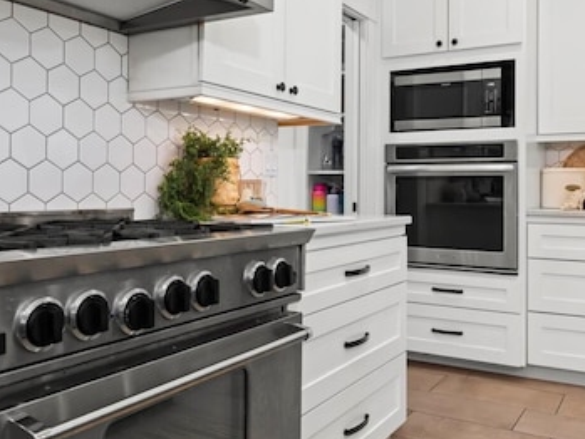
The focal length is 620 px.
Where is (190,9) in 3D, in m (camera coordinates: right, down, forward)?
(-0.30, -0.63, 1.82)

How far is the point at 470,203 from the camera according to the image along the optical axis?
346 cm

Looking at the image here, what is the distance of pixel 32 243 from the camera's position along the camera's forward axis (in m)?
1.07

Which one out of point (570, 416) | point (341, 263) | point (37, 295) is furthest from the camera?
point (570, 416)

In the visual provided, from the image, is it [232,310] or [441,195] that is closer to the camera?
[232,310]

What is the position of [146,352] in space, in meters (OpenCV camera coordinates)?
(-0.28, 0.25, 1.20)

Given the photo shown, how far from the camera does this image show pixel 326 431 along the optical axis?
1.94 m

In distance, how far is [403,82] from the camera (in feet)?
12.1

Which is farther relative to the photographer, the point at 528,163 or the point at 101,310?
the point at 528,163

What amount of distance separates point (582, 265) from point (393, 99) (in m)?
1.41

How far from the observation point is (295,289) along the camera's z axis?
1.67 metres

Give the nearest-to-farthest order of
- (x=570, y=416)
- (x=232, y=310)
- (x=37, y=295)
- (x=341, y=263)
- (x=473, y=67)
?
(x=37, y=295)
(x=232, y=310)
(x=341, y=263)
(x=570, y=416)
(x=473, y=67)

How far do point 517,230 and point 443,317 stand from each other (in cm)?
65

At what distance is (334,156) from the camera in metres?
3.95

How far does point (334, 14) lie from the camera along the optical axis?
8.44 feet

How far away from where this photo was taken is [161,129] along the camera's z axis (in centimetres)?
220

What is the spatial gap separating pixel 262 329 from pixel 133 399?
0.44 meters

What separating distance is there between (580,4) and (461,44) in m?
0.75

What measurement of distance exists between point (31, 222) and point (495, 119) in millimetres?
2542

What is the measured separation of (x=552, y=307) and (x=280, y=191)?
1639 millimetres

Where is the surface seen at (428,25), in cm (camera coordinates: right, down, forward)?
(80, -114, 359)

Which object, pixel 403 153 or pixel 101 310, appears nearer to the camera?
pixel 101 310

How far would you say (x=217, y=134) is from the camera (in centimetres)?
243
